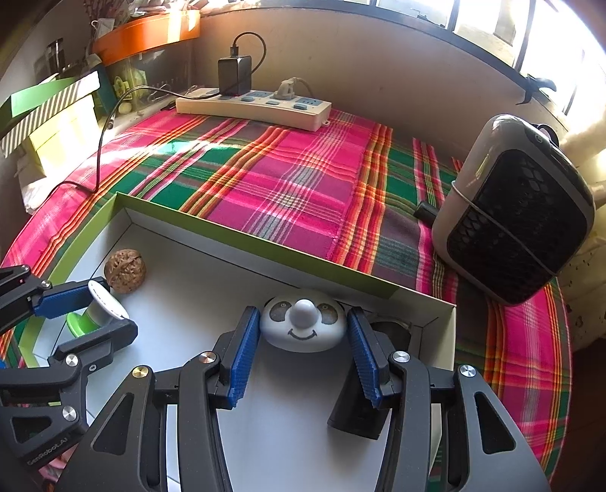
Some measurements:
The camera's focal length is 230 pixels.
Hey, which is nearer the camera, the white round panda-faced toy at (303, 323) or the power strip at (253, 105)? The white round panda-faced toy.
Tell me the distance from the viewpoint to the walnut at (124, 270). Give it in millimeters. Approximately 112 mm.
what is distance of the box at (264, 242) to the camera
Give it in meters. Approximately 0.118 m.
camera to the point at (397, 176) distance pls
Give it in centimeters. Approximately 23.6 cm.
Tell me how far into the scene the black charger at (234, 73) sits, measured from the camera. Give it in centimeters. Approximately 25.2 cm.
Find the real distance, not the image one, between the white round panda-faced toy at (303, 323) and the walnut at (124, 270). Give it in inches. Approximately 4.4 in.
